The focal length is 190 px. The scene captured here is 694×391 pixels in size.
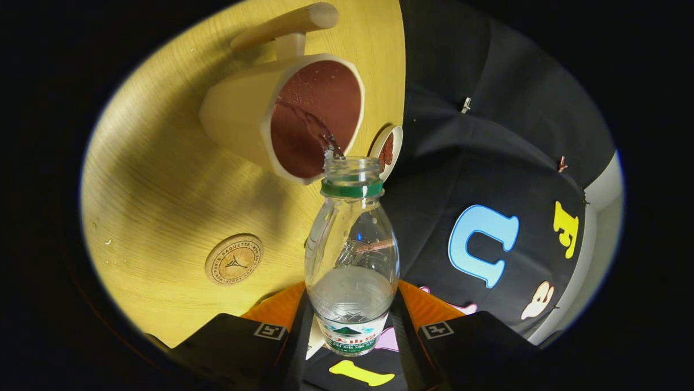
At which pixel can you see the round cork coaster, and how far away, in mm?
(233, 258), 190 mm

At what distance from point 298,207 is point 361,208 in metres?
0.219

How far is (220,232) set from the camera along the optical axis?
0.162 m

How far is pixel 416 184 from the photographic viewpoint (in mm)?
697

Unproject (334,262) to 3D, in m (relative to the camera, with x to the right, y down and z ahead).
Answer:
(-0.006, 0.039, 0.089)

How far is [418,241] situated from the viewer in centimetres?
58.9

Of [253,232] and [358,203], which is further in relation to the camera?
[253,232]

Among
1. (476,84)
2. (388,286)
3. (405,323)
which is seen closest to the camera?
(405,323)

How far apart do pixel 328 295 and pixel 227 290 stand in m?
0.212

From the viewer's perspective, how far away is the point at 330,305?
0.090m

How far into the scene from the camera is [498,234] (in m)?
0.531

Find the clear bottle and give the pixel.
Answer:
[351, 260]

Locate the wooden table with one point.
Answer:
(155, 180)

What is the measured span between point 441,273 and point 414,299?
555mm

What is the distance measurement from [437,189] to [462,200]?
113 mm

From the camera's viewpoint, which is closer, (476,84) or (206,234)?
(206,234)

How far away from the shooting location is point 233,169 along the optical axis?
15.3 cm

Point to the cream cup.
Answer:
(280, 117)

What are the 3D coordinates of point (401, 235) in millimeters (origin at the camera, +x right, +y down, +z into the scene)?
(187, 157, 610)

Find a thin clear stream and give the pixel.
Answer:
(317, 131)

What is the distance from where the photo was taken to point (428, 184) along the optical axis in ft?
2.257

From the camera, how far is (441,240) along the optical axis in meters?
0.572
